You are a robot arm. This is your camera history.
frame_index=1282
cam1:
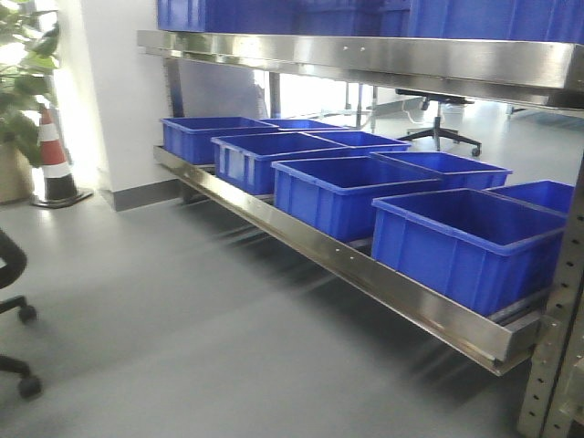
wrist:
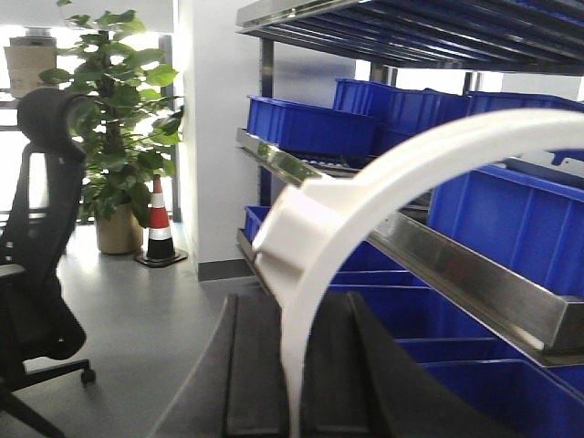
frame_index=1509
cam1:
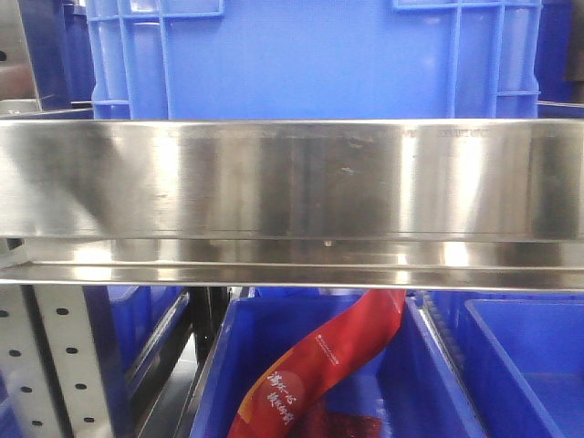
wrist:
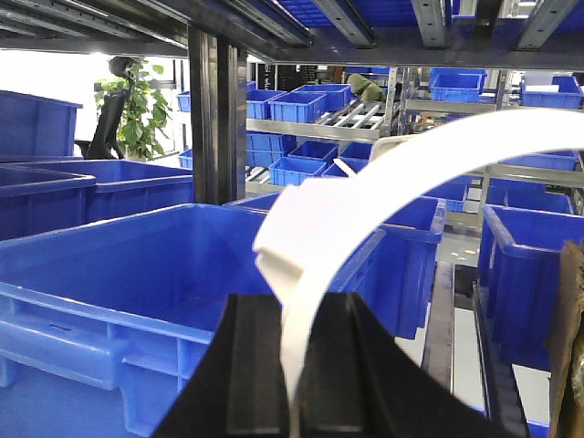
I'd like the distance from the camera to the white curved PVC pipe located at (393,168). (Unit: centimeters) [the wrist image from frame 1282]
about 9.6 cm
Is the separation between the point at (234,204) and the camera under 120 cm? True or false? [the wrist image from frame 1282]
false
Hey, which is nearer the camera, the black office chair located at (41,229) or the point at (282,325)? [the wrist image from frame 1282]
the point at (282,325)
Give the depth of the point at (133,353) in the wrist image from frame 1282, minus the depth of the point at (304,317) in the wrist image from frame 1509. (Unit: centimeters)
194.2 cm
